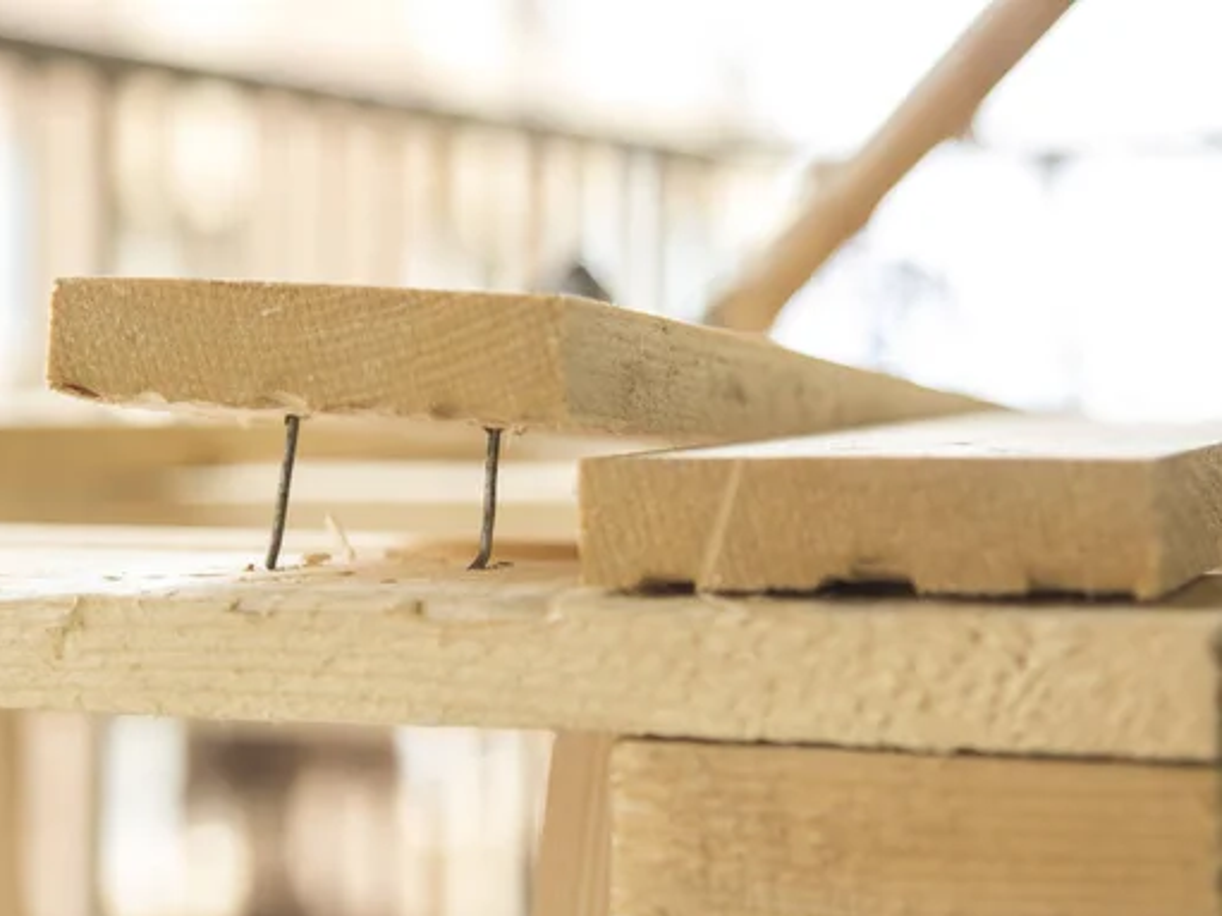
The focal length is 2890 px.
- the surface at (1134,623) z-depth: 490 millimetres
- camera range to the wooden plank at (450,359): 540 millimetres
- the wooden plank at (450,359) to the surface at (1046,510) dist: 114 millimetres
- the surface at (933,625) range from camera: 499 millimetres
- distance camera to the surface at (577,606): 520 millimetres
